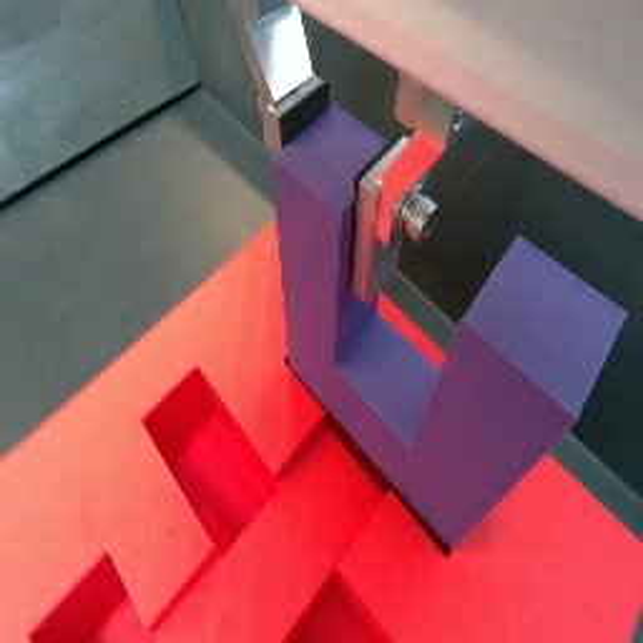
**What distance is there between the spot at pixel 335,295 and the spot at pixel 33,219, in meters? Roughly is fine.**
Around 0.31 m

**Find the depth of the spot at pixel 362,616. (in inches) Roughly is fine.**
Around 7 in

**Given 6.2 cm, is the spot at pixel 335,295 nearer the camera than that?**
No

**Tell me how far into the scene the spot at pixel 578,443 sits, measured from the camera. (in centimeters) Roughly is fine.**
Around 24 cm

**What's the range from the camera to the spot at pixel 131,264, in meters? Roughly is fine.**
Around 0.31 m

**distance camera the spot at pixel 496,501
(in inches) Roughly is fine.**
Around 5 in

